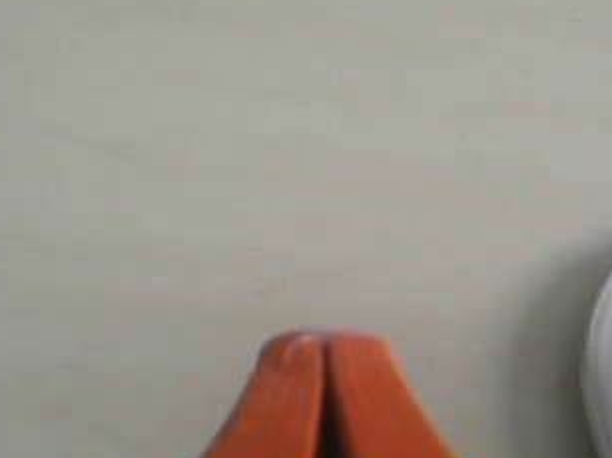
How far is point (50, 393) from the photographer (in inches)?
12.87

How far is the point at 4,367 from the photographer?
33.3 centimetres

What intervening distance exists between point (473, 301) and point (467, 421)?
0.197 feet

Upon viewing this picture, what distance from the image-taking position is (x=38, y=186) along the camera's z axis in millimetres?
407

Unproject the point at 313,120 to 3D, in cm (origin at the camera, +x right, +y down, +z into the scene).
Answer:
(0.4, -5.2, 46.9)

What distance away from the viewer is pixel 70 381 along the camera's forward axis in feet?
1.087

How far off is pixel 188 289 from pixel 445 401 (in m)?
0.103

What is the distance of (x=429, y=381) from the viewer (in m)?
0.349

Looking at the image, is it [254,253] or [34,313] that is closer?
[34,313]

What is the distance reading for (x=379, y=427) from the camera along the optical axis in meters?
0.094

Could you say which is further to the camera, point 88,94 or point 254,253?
point 88,94

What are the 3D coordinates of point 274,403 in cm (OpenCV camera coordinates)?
(-0.3, 1.7, 9.8)

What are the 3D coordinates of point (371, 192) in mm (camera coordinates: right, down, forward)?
(29, -16, 430)

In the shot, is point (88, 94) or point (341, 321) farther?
point (88, 94)

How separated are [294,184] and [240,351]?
10.2 cm

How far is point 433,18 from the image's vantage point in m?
0.569

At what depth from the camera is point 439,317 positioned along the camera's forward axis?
0.374m

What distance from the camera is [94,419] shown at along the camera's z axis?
1.052 feet

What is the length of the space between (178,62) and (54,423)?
9.03 inches

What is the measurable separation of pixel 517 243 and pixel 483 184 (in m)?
0.042

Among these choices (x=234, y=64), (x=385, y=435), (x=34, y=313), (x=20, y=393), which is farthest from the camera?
(x=234, y=64)

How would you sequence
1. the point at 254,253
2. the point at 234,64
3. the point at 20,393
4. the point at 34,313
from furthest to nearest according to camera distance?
1. the point at 234,64
2. the point at 254,253
3. the point at 34,313
4. the point at 20,393

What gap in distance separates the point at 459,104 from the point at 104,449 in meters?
0.266
